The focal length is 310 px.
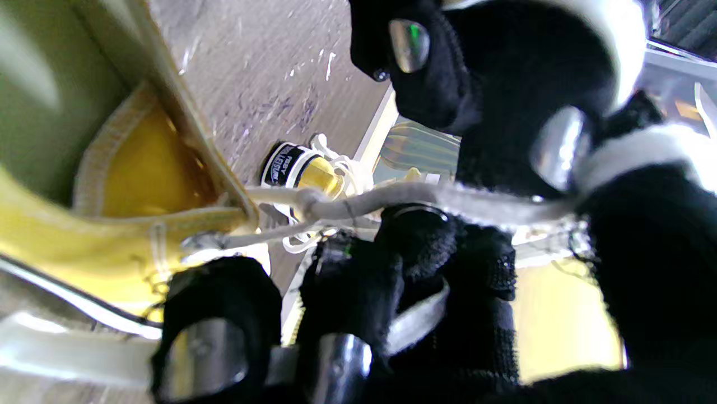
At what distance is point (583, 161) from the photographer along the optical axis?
0.219ft

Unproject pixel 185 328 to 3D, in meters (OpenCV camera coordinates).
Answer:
(-0.032, 0.022, 0.056)

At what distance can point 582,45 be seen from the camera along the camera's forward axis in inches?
2.49

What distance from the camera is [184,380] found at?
0.054 m

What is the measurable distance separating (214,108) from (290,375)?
0.162 metres

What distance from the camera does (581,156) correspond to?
0.218ft

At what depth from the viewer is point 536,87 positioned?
0.220 feet

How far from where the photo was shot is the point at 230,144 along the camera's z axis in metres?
0.207

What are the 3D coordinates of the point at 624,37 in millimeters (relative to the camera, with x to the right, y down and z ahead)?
(54, -34, 60)

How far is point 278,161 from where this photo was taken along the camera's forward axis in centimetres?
26.5

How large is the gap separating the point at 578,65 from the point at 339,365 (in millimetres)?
77

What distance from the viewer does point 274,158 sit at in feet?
0.875

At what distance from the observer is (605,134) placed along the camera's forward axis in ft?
0.218

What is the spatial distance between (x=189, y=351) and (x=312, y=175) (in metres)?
0.219

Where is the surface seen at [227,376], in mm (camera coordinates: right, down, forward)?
(-23, 30, 54)
